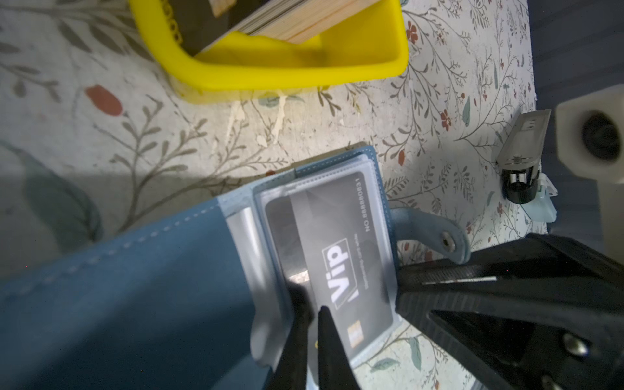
> Move the jaws to point at the black VIP credit card at x=321, y=228: how far each way? Answer in a sentence.
Translate 0.5 cm right and 3.3 cm up.
> What forward distance along the gripper's pointing direction separates the fingertips from the black VIP credit card at x=321, y=228? Tell me briefly.
Estimated 1.7 cm.
